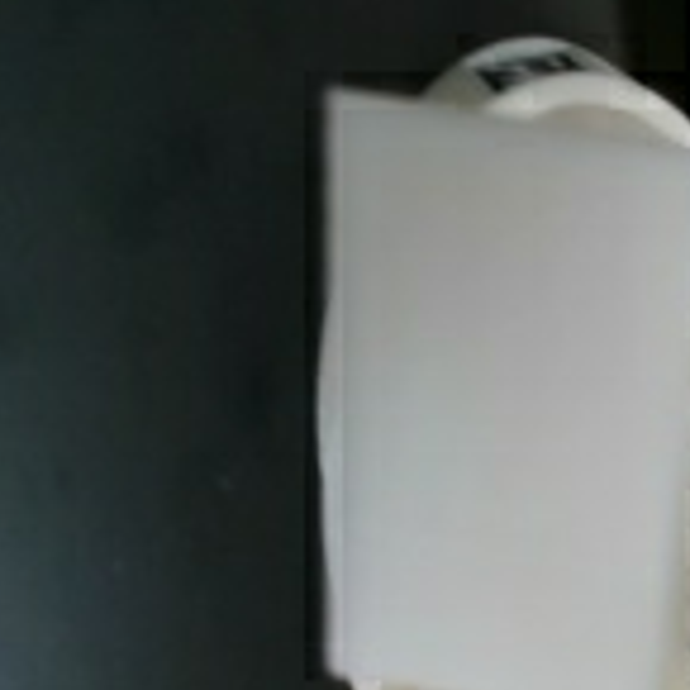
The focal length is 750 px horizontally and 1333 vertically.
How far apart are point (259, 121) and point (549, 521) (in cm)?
10.5

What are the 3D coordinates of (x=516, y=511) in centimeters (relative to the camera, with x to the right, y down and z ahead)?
(1.8, 1.0, 7.7)

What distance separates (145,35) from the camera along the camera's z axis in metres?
0.16

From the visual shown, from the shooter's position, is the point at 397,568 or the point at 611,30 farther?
the point at 611,30

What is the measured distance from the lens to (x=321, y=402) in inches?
7.13

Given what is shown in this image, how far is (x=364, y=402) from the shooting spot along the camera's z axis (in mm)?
76

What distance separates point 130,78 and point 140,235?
0.74 inches

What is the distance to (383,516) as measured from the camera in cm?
7.8

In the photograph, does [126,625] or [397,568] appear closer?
[397,568]

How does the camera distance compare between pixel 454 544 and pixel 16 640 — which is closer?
pixel 454 544

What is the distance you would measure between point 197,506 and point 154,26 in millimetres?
62

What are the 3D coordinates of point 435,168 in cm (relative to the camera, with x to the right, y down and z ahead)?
(0.8, -0.9, 7.0)

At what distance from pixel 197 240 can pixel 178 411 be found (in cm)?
2.4

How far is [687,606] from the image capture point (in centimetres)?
14.4

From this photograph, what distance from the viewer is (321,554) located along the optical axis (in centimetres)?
18.8

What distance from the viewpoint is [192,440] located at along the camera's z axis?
18.0cm

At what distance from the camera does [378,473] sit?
0.254 feet
